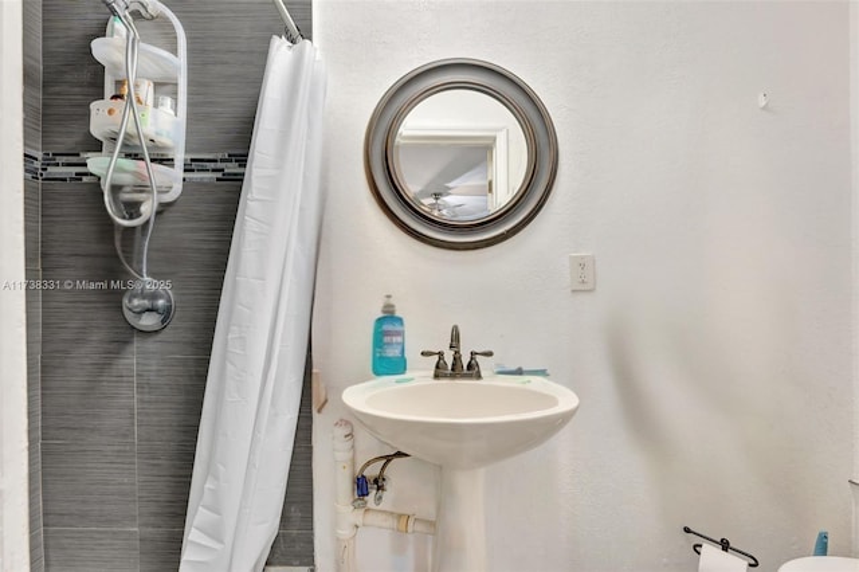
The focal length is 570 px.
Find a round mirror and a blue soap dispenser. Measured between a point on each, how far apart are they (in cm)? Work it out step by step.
Round mirror: at (461, 153), depth ≈ 168.8 cm
Blue soap dispenser: at (388, 341), depth ≈ 163.1 cm
Gap in the image plane ≈ 58.8 cm
Depth gap = 168.8 − 163.1 = 5.7 cm
Total distance = √(gap in the image plane² + depth gap²) = √(58.8² + 5.7²) = 59.1 cm
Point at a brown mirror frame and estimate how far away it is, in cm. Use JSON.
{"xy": [393, 179], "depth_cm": 168.3}
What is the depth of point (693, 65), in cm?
170.9
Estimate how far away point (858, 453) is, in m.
1.68
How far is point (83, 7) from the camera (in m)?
1.69
